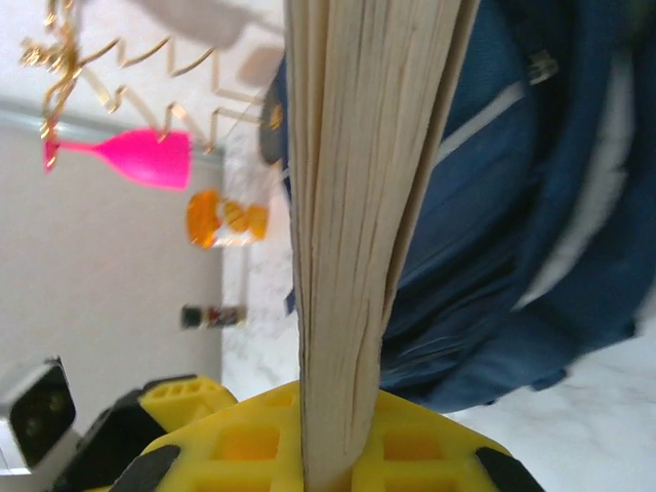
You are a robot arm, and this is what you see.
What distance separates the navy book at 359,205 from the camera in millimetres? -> 52 mm, roughly.
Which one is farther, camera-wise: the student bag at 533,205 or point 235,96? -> Point 235,96 is the farther one.
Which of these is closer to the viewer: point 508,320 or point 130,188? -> Looks like point 508,320.
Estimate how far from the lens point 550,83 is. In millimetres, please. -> It's about 195 mm away.
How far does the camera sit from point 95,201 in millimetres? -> 810 mm or so.
